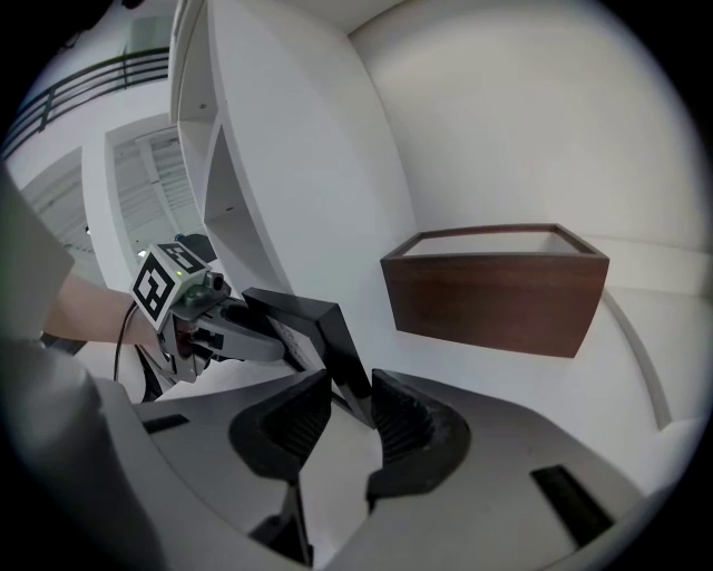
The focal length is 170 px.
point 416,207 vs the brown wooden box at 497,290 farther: Point 416,207.
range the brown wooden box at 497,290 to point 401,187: 18.2 centimeters.
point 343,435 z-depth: 11.3 centimeters.
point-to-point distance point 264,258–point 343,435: 34.0 centimeters.
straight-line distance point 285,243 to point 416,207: 23.5 centimeters.
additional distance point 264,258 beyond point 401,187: 11.9 centimeters.
